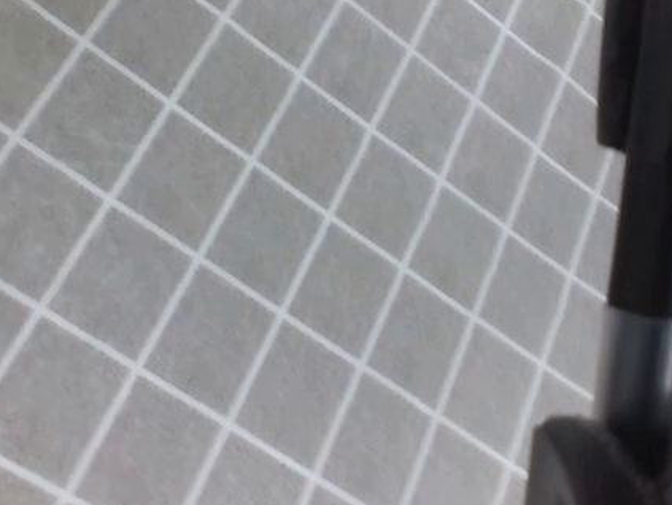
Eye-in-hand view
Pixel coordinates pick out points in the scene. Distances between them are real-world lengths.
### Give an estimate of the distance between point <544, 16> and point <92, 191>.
Around 25.7 centimetres, point to point.

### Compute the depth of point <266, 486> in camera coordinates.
I'd estimate 33.9 centimetres.

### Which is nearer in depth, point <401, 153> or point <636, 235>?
That would be point <636, 235>.

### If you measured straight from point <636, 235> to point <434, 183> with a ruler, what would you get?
My estimate is 30.6 centimetres.

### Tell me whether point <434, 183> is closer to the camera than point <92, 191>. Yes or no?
No.

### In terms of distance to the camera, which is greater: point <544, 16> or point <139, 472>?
Farther: point <544, 16>

